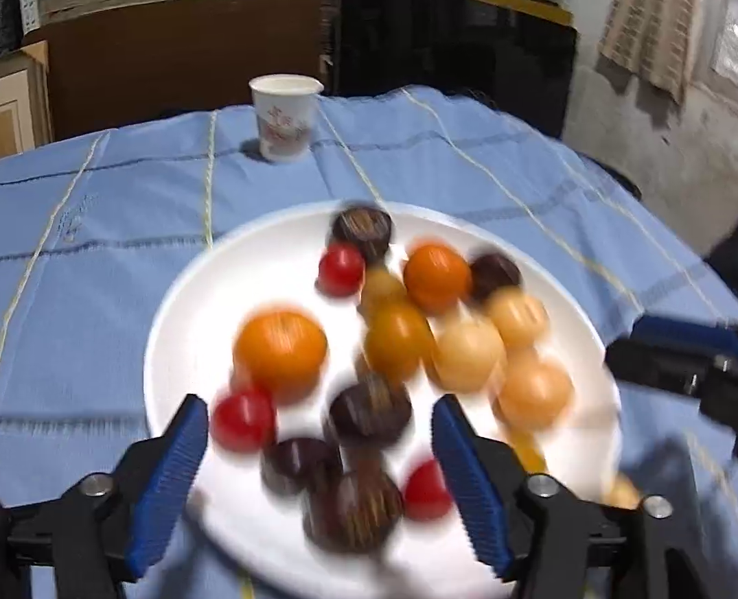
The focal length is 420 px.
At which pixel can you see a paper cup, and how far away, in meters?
[286, 117], 0.386 meters

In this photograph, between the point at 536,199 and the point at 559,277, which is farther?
the point at 536,199

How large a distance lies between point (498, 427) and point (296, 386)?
111 mm

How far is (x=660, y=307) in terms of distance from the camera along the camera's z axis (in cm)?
32.3

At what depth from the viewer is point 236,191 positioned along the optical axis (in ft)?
1.229

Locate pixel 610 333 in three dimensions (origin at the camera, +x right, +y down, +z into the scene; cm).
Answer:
(18.6, 2.5, 28.5)

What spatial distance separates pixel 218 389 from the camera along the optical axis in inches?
8.06

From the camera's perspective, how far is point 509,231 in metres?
0.378

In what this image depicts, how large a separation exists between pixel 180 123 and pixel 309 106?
0.210 meters

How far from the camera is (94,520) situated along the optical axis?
5.8 centimetres

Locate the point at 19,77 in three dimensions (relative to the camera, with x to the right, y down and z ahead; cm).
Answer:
(-93.9, -62.6, 73.9)

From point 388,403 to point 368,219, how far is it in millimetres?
137

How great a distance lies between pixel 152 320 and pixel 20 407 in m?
0.105

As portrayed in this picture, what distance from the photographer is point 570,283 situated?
13.13 inches

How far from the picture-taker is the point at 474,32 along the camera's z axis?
3.850 ft

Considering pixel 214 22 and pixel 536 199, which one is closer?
pixel 536 199

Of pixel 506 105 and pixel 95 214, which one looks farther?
pixel 506 105

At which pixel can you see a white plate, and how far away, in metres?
[200,311], 0.224 metres

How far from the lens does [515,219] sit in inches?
15.67
